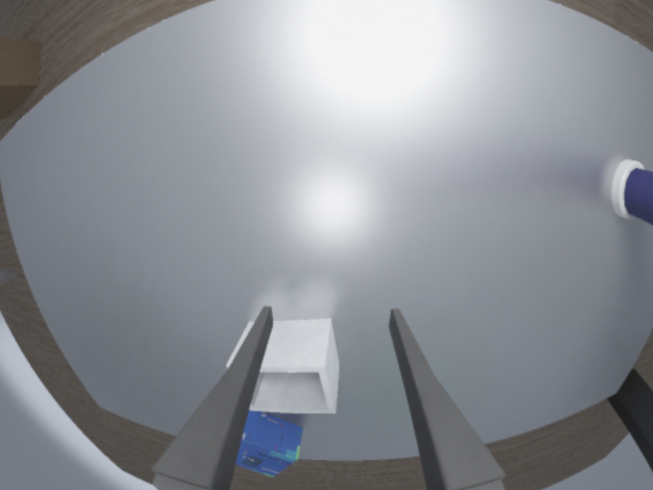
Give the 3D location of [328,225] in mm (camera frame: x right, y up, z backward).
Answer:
(3, 21, -303)

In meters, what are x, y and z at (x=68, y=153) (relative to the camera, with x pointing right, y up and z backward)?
(-0.419, 0.144, -0.296)

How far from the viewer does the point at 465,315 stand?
13.02 inches

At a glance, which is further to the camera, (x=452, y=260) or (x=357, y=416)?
(x=357, y=416)

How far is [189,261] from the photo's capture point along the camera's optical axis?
33.8 cm

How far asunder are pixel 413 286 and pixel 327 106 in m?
0.23

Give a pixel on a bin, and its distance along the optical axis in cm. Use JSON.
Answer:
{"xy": [297, 355], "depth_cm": 28.9}

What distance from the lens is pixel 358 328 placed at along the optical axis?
0.35m

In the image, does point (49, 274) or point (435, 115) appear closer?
point (435, 115)

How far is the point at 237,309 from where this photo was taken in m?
0.36

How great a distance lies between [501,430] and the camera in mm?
436

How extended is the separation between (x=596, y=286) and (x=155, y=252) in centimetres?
68.1

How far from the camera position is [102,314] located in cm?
40.6

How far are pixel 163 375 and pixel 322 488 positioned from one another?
7.902 ft

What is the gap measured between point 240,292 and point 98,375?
0.58 metres

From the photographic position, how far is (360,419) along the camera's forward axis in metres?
0.43

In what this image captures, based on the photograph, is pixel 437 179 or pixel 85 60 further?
pixel 85 60

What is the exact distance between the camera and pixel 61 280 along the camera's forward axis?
39.5 cm

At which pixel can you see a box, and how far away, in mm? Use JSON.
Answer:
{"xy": [268, 443], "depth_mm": 388}
